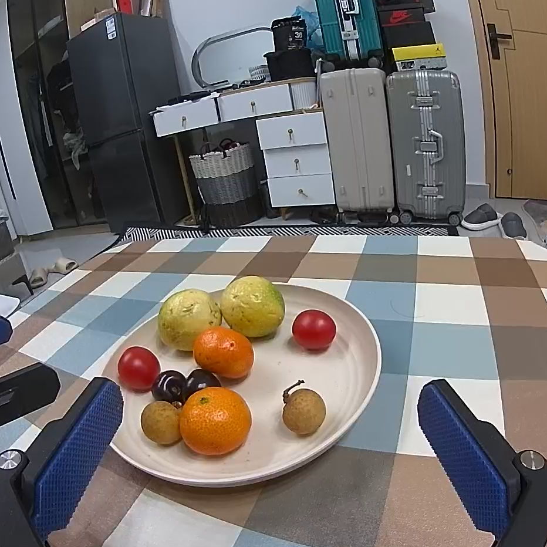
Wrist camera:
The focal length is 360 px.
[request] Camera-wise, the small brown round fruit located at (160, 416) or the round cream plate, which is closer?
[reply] the small brown round fruit
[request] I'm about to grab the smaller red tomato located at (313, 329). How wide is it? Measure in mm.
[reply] 31 millimetres
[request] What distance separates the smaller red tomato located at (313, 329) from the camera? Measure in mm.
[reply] 252 millimetres
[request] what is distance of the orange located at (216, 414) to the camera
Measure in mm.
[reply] 180 millimetres
